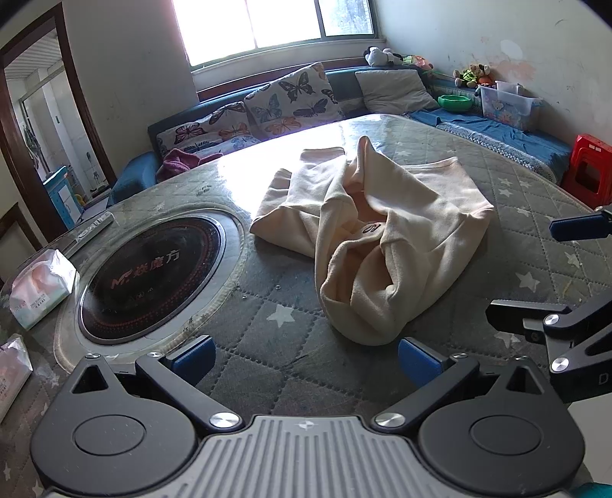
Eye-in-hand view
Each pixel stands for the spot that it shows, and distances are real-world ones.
- distance between the point at (x=214, y=236) and the point at (x=139, y=366): 28.9 centimeters
- distance between the point at (x=124, y=189) and the point at (x=109, y=306): 108.0 centimeters
- distance between the point at (x=465, y=259) and the point at (x=370, y=235): 9.5 centimeters
- lens-to-point at (x=465, y=259) distance: 22.7 centimeters
- the point at (x=124, y=189) or the point at (x=214, y=236) in front: the point at (x=214, y=236)
- the point at (x=370, y=235) compared to the point at (x=246, y=236), nearer: the point at (x=370, y=235)
- the point at (x=109, y=306) vs the point at (x=139, y=366) closest: the point at (x=139, y=366)
